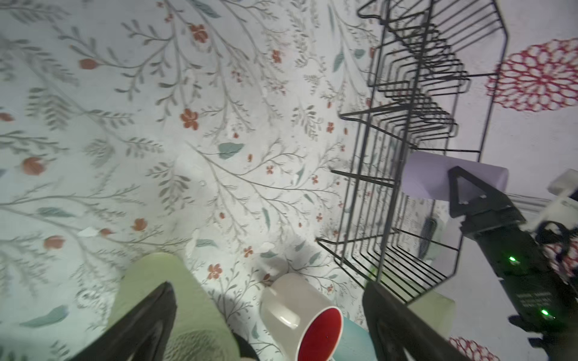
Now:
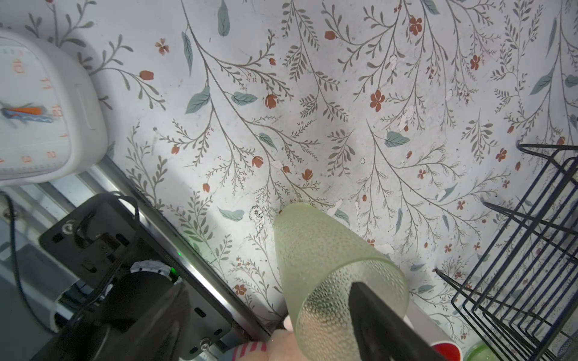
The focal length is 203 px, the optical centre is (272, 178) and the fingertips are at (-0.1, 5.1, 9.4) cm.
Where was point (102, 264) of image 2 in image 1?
out of view
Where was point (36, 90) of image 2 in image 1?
out of view
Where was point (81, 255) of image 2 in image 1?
out of view
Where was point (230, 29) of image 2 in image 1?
out of view
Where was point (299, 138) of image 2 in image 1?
[106, 192]
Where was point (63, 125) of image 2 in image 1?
out of view
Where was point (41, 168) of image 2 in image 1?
out of view
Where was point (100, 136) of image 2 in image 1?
out of view
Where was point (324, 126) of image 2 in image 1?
[136, 167]
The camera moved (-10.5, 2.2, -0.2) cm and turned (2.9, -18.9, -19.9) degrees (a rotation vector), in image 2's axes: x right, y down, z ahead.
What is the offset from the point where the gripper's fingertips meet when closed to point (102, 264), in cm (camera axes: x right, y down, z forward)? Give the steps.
In image 1: out of view, so can't triangulate
Estimated depth ≈ 18.9 cm
Right of the camera ≈ -15.9 cm
Down from the camera ≈ 7.5 cm
From the fingertips = (right, down, depth) - fingertips = (-15.9, 7.5, 18.9) - (-0.1, 5.1, 9.4) = (-15.8, 2.4, 9.5) cm
Between the fingers? no
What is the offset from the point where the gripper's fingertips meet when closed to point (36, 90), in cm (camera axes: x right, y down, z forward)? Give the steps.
In image 1: out of view, so can't triangulate
Estimated depth ≈ 13.0 cm
Right of the camera ≈ -15.2 cm
Down from the camera ≈ -5.4 cm
From the fingertips = (right, down, depth) - fingertips = (-15.2, -5.4, 13.0) - (-0.1, 5.1, 9.4) = (-15.1, -10.5, 3.6) cm
Between the fingers? no
